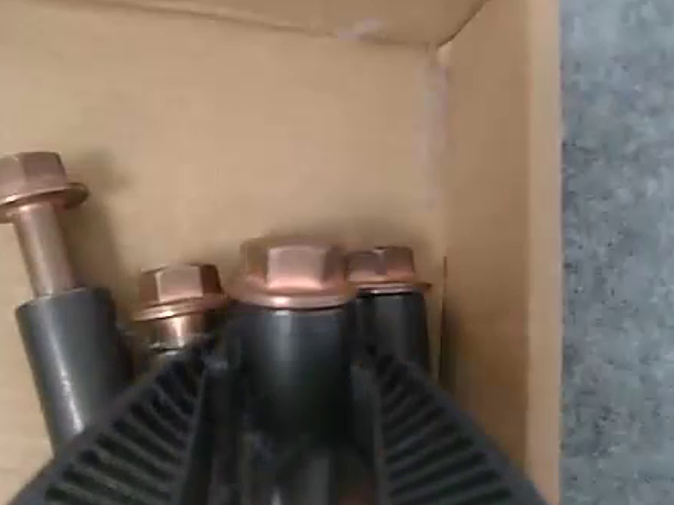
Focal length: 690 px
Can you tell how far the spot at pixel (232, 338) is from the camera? approx. 12.0 centimetres
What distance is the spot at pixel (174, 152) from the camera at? approx. 15.4 centimetres
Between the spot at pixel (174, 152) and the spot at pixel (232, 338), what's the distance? approx. 5.3 centimetres
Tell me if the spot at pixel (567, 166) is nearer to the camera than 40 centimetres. yep
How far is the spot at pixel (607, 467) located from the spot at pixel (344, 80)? approx. 10.6 centimetres
